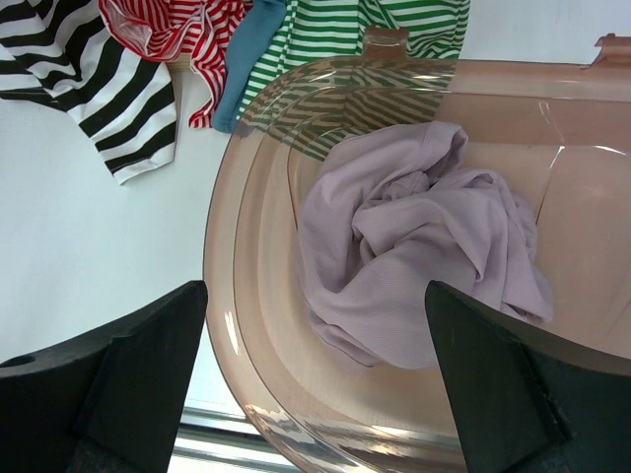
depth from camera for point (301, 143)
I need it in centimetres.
41.3 cm

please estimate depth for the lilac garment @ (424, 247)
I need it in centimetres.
31.9 cm

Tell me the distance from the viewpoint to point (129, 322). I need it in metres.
0.101 m

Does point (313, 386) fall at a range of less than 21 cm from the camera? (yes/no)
no

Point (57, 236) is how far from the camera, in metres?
0.479 m

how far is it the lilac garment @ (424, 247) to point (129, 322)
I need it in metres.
0.258 m

